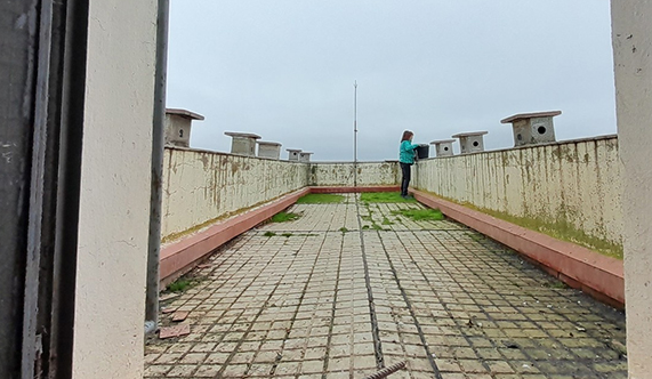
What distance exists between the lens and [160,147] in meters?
1.43

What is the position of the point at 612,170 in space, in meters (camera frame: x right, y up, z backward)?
(2.51, 0.16, -2.79)

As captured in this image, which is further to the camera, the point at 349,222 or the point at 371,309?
the point at 349,222

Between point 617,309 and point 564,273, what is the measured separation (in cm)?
69

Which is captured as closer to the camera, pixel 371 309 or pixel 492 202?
pixel 371 309

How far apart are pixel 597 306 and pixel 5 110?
3.33m

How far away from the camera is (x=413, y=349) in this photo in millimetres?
1842

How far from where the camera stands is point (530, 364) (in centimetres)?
163

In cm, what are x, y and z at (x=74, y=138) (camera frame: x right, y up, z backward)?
(-59, 12, -87)

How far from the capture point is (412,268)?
3.55 m

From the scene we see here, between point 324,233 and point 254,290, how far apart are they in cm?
281

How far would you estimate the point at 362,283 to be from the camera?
10.1ft

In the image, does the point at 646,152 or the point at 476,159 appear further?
the point at 476,159

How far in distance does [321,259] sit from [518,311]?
224 cm

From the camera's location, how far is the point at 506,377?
1.52 metres

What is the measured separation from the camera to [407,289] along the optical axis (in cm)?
291

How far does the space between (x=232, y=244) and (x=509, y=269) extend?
3.63 m

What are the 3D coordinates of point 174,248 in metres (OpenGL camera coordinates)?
(-1.49, -0.60, -3.50)

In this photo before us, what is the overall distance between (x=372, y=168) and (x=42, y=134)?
53.3ft

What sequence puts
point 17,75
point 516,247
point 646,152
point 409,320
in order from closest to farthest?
point 17,75 → point 646,152 → point 409,320 → point 516,247

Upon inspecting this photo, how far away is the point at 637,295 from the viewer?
0.97m

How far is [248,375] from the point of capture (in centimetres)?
166

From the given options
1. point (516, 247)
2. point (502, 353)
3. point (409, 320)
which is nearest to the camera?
point (502, 353)
